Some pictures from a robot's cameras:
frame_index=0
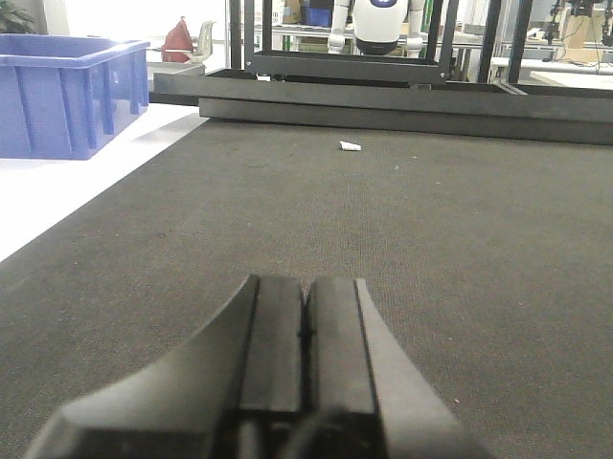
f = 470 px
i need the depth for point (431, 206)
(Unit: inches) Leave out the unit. 22.6
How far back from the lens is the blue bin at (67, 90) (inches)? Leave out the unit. 29.3
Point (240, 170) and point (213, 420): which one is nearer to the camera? point (213, 420)
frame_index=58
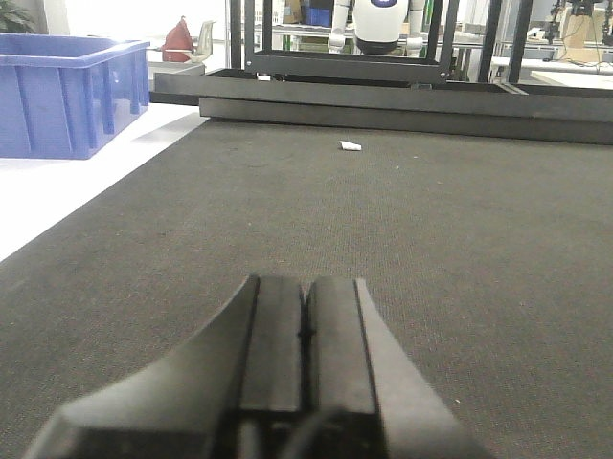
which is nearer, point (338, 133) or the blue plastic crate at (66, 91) blue plastic crate at (66, 91)
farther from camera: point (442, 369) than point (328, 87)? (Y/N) N
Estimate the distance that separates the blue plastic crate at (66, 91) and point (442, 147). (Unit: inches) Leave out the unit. 24.5
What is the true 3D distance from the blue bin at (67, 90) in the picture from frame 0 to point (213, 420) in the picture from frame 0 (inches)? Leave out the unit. 31.3
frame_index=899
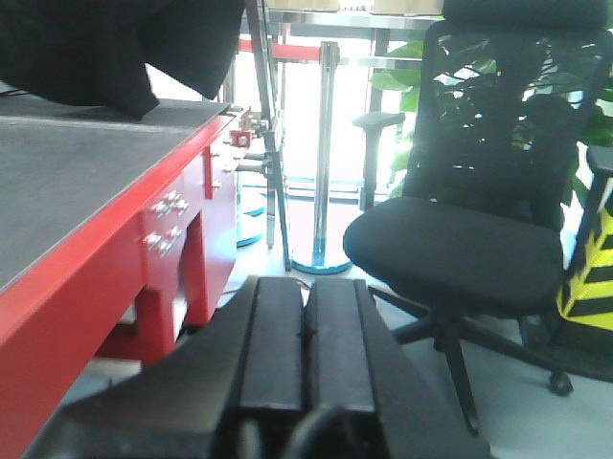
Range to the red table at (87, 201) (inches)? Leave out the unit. 18.7
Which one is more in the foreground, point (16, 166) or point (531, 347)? point (16, 166)
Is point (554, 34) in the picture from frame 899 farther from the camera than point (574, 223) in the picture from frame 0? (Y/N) Y
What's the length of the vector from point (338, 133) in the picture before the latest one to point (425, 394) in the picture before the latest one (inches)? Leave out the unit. 32.5
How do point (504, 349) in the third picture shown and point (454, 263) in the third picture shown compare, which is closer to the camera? point (454, 263) in the third picture shown
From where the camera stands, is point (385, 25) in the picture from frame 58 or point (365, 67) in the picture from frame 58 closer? point (365, 67) in the picture from frame 58
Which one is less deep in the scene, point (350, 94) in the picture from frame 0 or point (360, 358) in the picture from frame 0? point (360, 358) in the picture from frame 0
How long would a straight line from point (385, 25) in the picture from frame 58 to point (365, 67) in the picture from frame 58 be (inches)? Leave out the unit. 42.1
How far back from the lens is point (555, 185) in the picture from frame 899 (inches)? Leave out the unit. 50.4
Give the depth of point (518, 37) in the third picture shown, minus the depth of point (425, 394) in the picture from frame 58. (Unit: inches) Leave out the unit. 48.0
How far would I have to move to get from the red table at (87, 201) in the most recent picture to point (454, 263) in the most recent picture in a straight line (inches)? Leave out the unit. 31.9
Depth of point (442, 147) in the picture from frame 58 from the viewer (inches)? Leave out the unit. 32.2
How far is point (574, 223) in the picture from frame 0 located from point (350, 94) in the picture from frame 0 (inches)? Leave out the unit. 19.0
